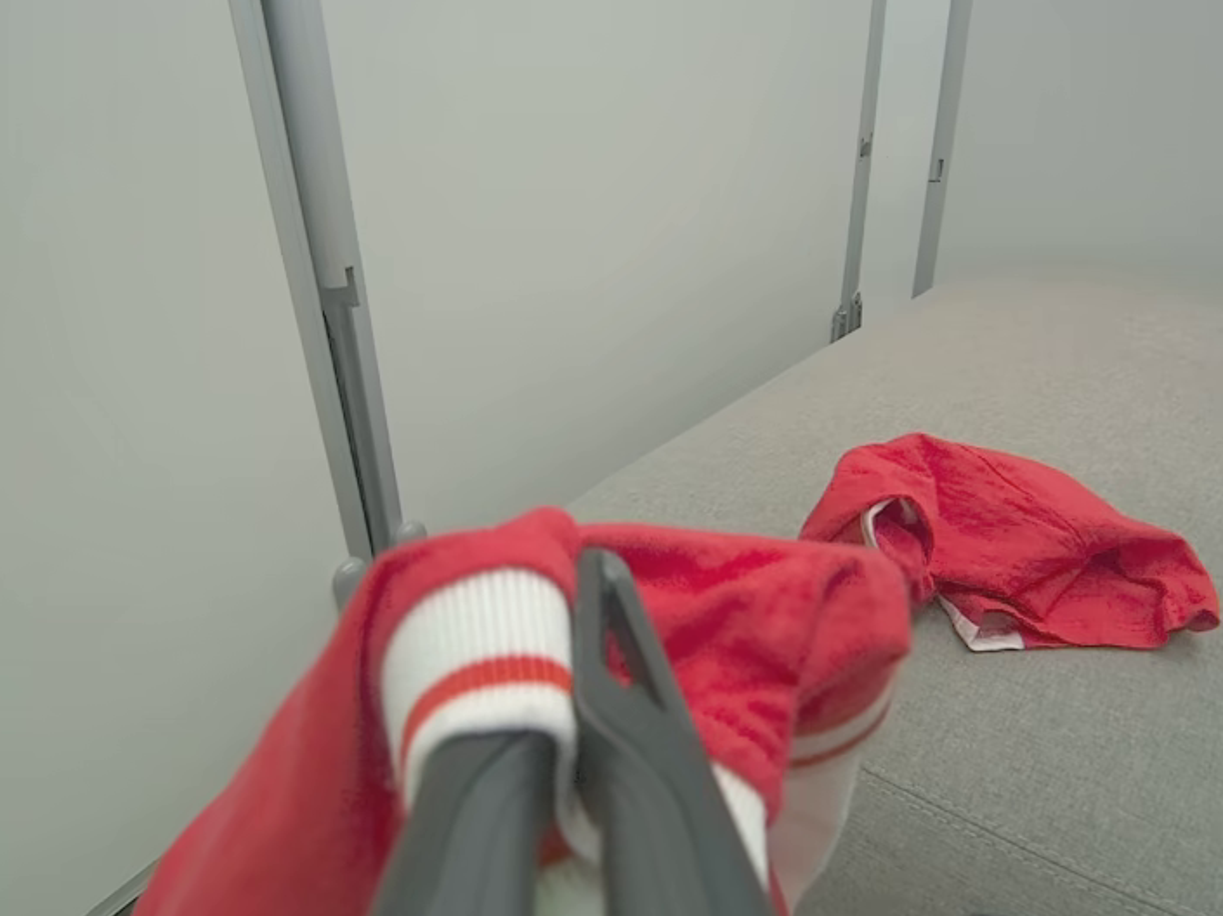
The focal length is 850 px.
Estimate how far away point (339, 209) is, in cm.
69.4
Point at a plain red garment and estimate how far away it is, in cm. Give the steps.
Pixel: (1053, 575)
Edges: (837, 462), (1166, 641)
Size in pixels = √((1166 - 837)² + (641 - 462)²) = 375 px
Real size ≈ 19.6 cm
Depth = focal length · real size / size in pixels = 850 · 19.6 / 375 = 44.4 cm
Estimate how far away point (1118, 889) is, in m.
0.356
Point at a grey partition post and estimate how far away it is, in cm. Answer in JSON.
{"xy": [930, 228], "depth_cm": 136.4}
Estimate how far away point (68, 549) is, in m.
0.587
